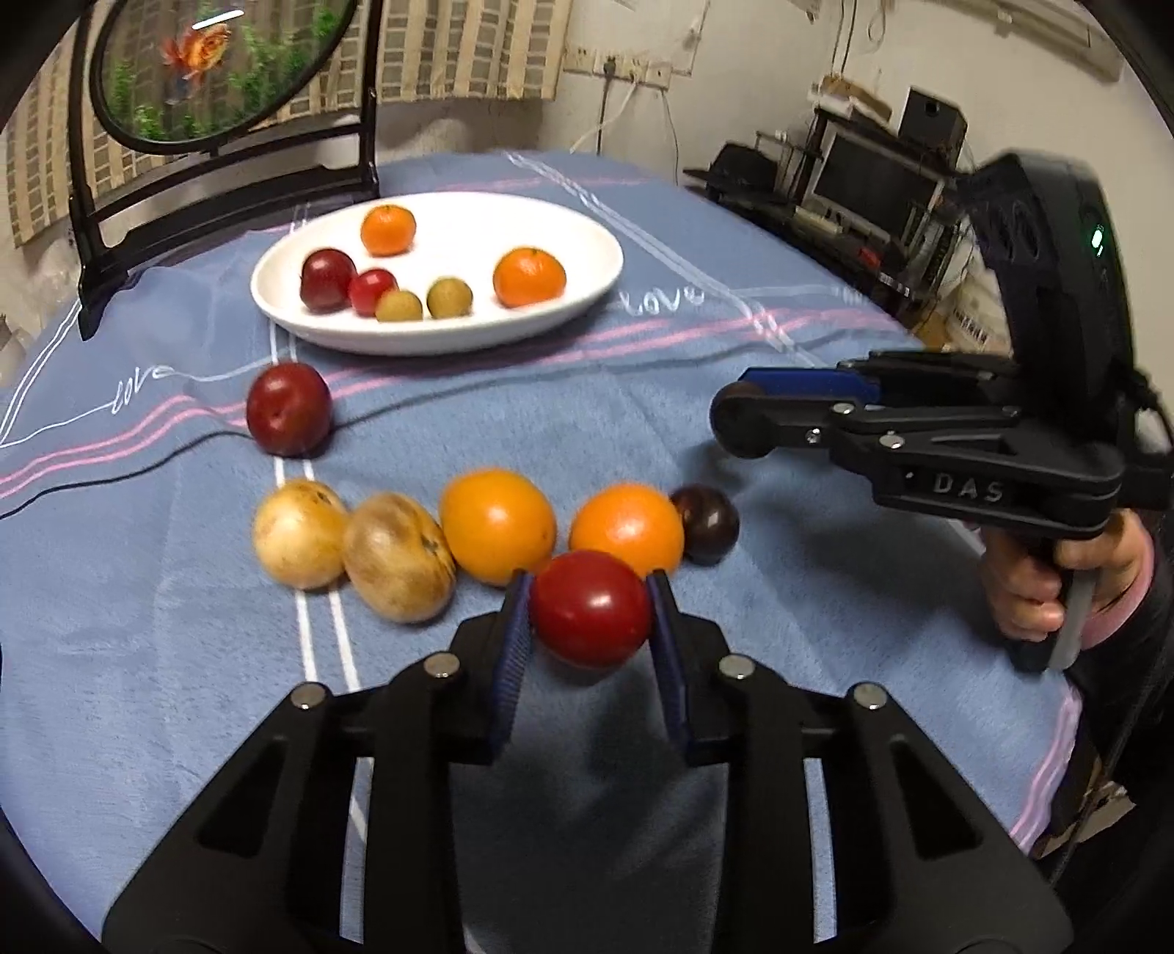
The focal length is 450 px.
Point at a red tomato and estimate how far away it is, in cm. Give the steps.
Pixel: (588, 601)
Edge pixels: (547, 566), (634, 653)
Size in the image = √((634 − 547)² + (653 − 566)²) = 123 px
Physical size ≈ 3.0 cm
Distance from the camera = focal length × physical size / size in the image = 450 × 3.0 / 123 = 11.0 cm
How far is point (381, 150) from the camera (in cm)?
81.0
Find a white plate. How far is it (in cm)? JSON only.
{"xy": [467, 233], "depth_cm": 33.5}
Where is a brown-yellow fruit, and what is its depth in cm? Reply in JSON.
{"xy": [397, 558], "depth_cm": 11.7}
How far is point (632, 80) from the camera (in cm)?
92.0
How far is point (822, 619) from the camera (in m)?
0.16
